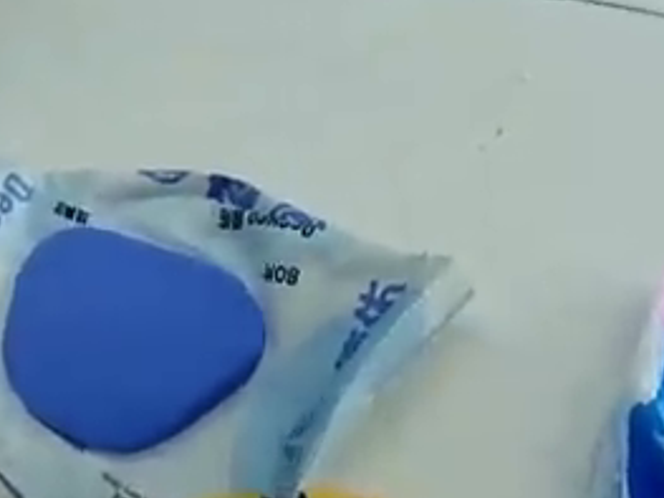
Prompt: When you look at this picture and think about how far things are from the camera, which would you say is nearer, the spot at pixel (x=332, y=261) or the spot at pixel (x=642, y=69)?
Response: spot at pixel (x=332, y=261)

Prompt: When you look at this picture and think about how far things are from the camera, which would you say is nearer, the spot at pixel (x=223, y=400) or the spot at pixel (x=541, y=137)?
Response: spot at pixel (x=223, y=400)

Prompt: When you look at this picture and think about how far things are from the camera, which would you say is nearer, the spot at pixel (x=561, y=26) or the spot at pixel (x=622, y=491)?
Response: spot at pixel (x=622, y=491)

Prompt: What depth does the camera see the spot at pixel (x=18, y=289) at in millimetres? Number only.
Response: 179

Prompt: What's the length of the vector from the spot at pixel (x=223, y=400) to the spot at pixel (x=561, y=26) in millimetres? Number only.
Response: 210

